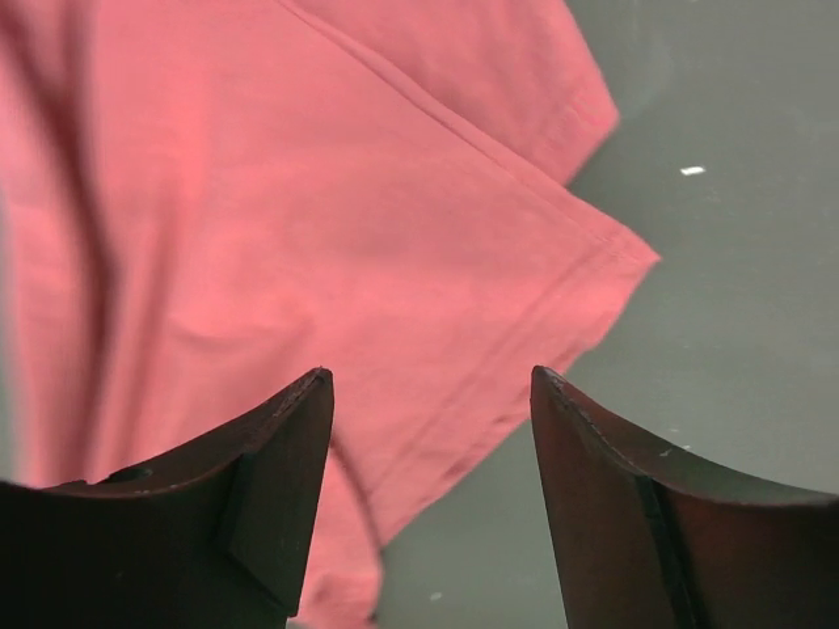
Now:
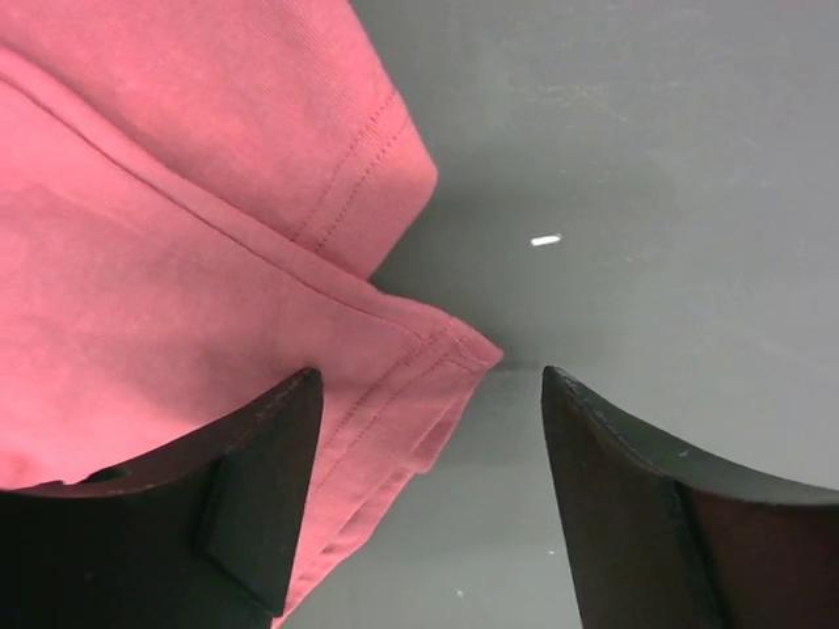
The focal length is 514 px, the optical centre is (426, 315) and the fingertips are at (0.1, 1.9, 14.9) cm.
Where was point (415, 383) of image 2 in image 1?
[590, 276]
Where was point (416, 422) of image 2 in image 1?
[590, 305]
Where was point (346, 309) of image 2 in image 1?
[550, 209]
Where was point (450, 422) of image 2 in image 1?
[612, 312]
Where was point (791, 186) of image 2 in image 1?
out of view
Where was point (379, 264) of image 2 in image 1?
[574, 175]
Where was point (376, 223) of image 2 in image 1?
[574, 144]
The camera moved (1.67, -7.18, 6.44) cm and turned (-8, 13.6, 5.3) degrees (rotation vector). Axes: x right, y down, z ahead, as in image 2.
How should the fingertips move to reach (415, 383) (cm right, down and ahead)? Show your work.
Same point in image 1: (590, 276)
Lens distortion: small
With the camera's turn undone = (590, 276) rotated by (8, -13.6, -5.3) degrees = (457, 197)
Parallax in y = 197 − 383 = -186 px
Pixels from centre = 197 − 315 = -118 px
Depth = (focal length × move down − pixels from centre × move ahead) ÷ parallax = (514 × (-7.18) − (-118) × 6.44) ÷ (-186) = (-3690.52 − (-759.92)) ÷ (-186) = -2930.6 ÷ (-186) = 15.8 cm
Right of the camera = (x − centre x) × depth ÷ focal length = (415 − 426) × 15.8 ÷ 514 = -0.3 cm
Down from the camera = (y − centre y) × depth ÷ focal length = (383 − 315) × 15.8 ÷ 514 = 2.1 cm
From the fingertips = (right, down, depth) − fingertips = (-0.3, 2.1, 15.8) − (0.1, 1.9, 14.9) = (-0.4, 0.2, 0.9) cm
Would the fingertips close on that exact spot? yes
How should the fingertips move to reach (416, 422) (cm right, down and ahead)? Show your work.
Same point in image 1: (590, 305)
Lens distortion: small
With the camera's turn undone = (590, 305) rotated by (8, -13.6, -5.3) degrees = (459, 225)
Parallax in y = 225 − 422 = -197 px
Pixels from centre = 225 − 315 = -90 px
Depth = (focal length × move down − pixels from centre × move ahead) ÷ parallax = (514 × (-7.18) − (-90) × 6.44) ÷ (-197) = (-3690.52 − (-579.6)) ÷ (-197) = -3110.92 ÷ (-197) = 15.8 cm
Right of the camera = (x − centre x) × depth ÷ focal length = (416 − 426) × 15.8 ÷ 514 = -0.3 cm
Down from the camera = (y − centre y) × depth ÷ focal length = (422 − 315) × 15.8 ÷ 514 = 3.3 cm
From the fingertips = (right, down, depth) − fingertips = (-0.3, 3.3, 15.8) − (0.1, 1.9, 14.9) = (-0.4, 1.4, 0.9) cm
Would the fingertips close on that exact spot? maybe
